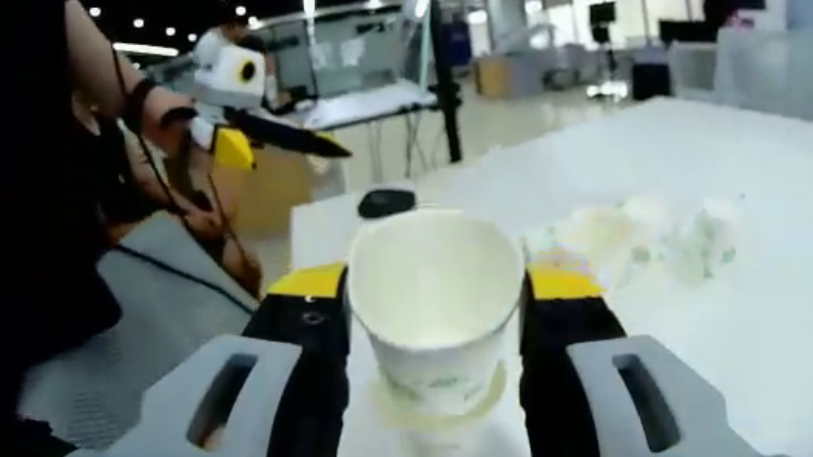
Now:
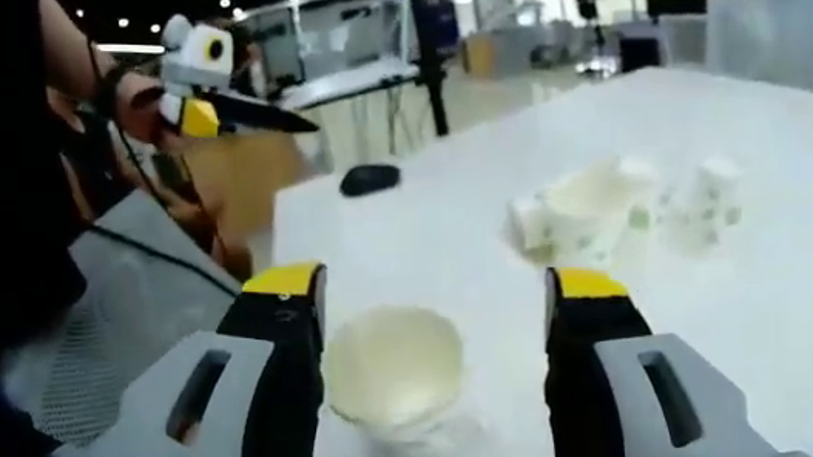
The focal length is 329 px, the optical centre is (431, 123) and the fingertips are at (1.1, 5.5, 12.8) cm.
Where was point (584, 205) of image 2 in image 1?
[592, 240]
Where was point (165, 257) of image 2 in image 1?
[191, 278]
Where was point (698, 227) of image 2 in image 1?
[696, 262]
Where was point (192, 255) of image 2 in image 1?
[215, 276]
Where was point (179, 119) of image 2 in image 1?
[211, 146]
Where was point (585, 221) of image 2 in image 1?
[592, 257]
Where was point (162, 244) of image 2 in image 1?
[188, 266]
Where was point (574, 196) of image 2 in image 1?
[582, 232]
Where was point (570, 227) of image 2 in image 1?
[577, 262]
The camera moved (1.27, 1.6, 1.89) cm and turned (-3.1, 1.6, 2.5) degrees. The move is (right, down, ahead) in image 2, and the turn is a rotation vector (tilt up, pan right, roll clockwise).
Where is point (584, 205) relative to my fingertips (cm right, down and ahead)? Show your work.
In image 1: (592, 240)
Lens distortion: too large to triangulate
Depth by eye ~ 21.6 cm
Right of the camera ~ 11.2 cm
Down from the camera ~ 5.9 cm
From the fingertips = (right, down, depth) - fingertips = (11.2, 5.9, 21.6) - (1.1, 5.5, 12.8) = (10.1, 0.4, 8.8) cm
If I closed now, would that point be between the fingertips? no
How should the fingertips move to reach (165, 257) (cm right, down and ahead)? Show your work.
In image 1: (191, 278)
Lens distortion: too large to triangulate
Depth by eye ~ 18.7 cm
Right of the camera ~ -22.0 cm
Down from the camera ~ 11.0 cm
From the fingertips = (right, down, depth) - fingertips = (-22.0, 11.0, 18.7) - (1.1, 5.5, 12.8) = (-23.1, 5.5, 5.9) cm
If I closed now, would that point be between the fingertips? no
